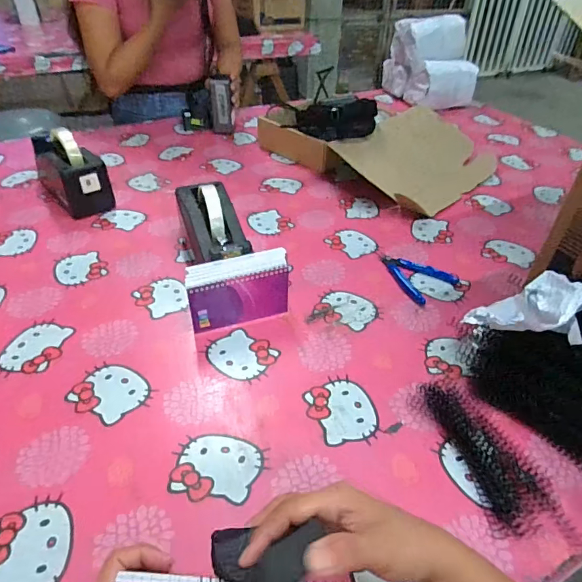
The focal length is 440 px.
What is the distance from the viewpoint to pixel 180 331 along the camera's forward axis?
0.574 m

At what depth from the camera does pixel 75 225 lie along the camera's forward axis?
2.490ft

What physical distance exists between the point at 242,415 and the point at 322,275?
26.8 centimetres

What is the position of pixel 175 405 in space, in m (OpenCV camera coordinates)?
(-0.130, 0.128, 0.490)

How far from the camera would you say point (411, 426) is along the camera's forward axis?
1.561 ft

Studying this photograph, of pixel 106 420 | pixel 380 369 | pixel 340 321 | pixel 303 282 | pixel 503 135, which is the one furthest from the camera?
pixel 503 135

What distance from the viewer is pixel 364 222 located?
0.795 metres

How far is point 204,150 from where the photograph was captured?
1021mm

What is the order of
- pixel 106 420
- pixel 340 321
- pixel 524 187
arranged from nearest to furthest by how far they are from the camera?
pixel 106 420, pixel 340 321, pixel 524 187

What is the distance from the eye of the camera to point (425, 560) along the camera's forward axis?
279mm

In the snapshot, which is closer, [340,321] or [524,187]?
[340,321]

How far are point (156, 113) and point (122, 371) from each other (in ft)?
2.921

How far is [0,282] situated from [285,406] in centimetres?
47.1

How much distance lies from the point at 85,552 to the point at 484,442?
389 mm

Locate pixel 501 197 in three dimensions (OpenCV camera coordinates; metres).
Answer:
(0.424, -0.188, 0.882)

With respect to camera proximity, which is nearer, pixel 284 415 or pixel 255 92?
pixel 284 415

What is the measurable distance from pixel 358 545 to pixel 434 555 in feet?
0.196

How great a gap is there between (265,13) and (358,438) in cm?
220.1

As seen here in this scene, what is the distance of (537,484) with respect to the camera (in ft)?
1.384

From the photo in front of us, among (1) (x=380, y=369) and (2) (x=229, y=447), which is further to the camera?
(1) (x=380, y=369)

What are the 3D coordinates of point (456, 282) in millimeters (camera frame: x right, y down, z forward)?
(250, -12, 661)

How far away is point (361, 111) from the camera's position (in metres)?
0.918

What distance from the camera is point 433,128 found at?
100.4cm
